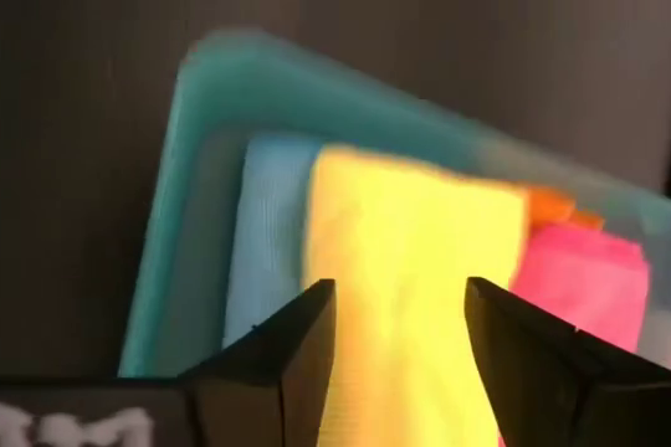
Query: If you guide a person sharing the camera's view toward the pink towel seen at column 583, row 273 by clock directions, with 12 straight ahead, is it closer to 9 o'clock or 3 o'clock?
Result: 3 o'clock.
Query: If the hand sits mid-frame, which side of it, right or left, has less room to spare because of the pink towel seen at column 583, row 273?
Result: Right.
